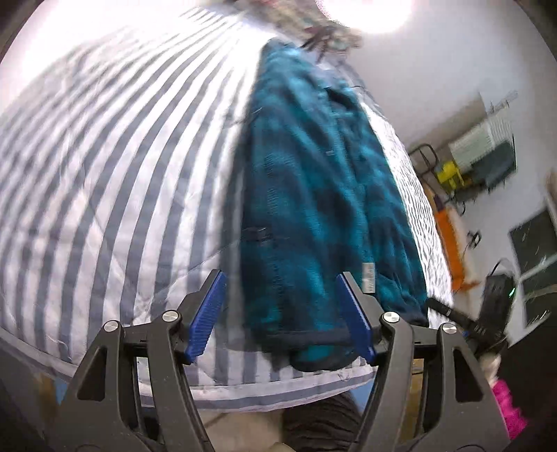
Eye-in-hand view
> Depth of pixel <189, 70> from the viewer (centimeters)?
Estimated at 19.7 centimeters.
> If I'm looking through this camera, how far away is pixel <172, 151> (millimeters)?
Looks like 149 millimeters.
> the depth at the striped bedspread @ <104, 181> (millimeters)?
Looks like 108 millimeters.
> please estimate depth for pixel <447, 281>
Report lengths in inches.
18.5 inches or so.
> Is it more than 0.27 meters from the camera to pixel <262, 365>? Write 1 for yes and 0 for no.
0
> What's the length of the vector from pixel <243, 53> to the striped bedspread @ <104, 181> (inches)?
My estimate is 13.7 inches.
